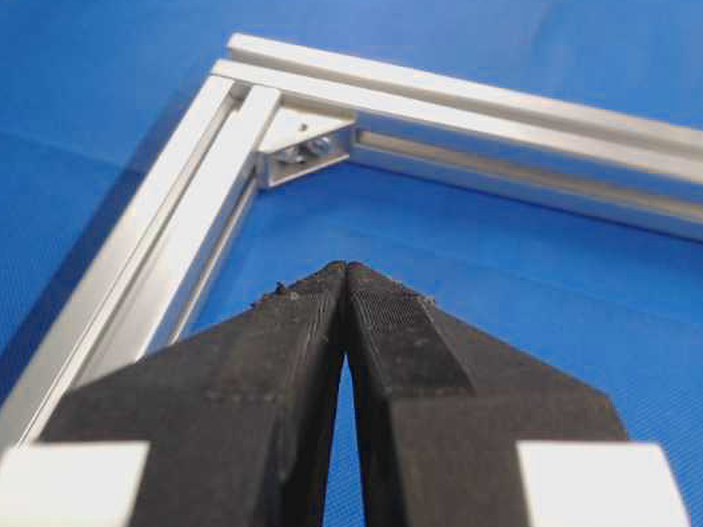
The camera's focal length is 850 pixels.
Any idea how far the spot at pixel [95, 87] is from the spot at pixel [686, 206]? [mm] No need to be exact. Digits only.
230

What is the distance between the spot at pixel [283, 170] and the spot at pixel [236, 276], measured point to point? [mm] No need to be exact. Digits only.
43

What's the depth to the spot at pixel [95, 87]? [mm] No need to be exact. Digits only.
330

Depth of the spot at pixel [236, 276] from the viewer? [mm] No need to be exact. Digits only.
273

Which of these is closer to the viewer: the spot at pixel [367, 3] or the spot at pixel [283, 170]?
spot at pixel [283, 170]

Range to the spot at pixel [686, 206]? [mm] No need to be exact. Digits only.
318

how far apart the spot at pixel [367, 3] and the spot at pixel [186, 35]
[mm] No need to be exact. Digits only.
87

